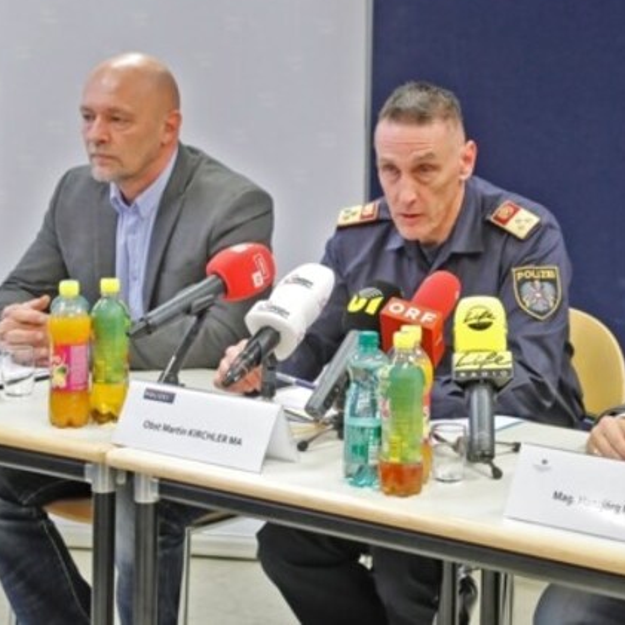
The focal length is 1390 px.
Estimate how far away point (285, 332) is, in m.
2.547
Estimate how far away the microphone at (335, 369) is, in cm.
246.1
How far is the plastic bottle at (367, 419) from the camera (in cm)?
226.0
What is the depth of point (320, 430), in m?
2.555
